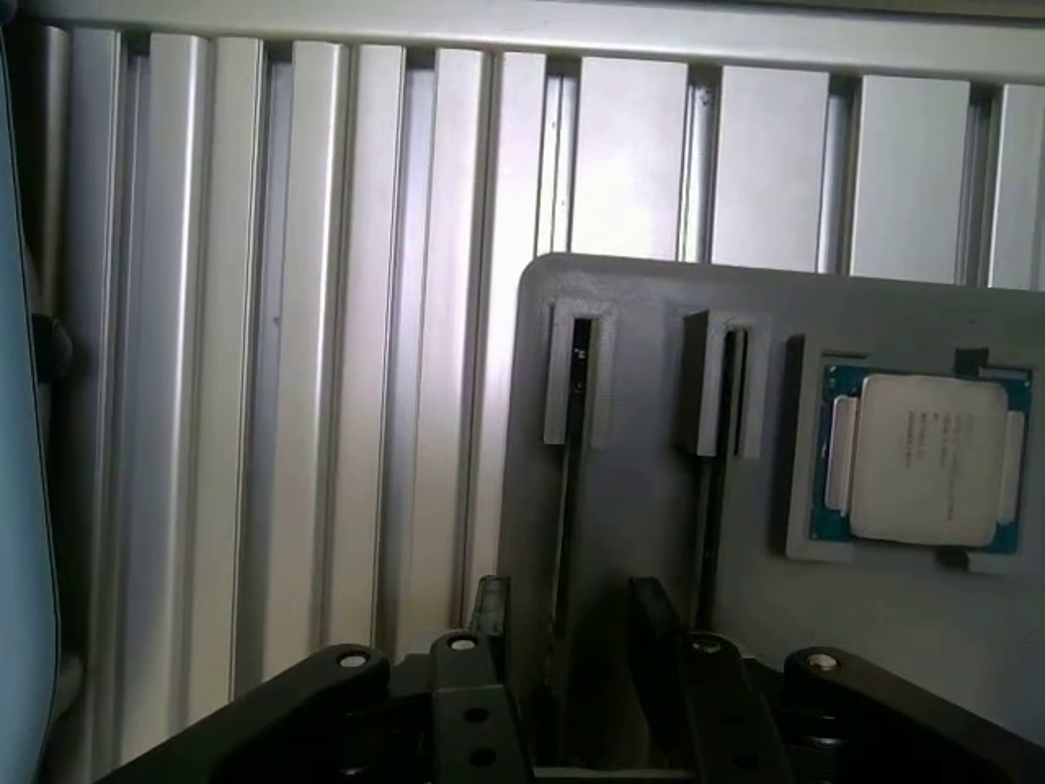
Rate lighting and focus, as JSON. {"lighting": "uneven, with bright glare on the metal and darker areas near the gripper", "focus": "slightly soft"}
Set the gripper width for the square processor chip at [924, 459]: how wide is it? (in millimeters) approx. 51 mm
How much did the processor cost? Can't tell from the photo.
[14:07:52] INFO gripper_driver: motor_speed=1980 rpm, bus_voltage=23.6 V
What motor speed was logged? The logged motor speed was 1980 rpm.
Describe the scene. A black gripper reaches in from the bottom over a silver, grooved metal surface. A grey plate on the right has two narrow upright slotted holders and a computer processor sitting in a raised holder. Part of a light blue object shows along the left edge.
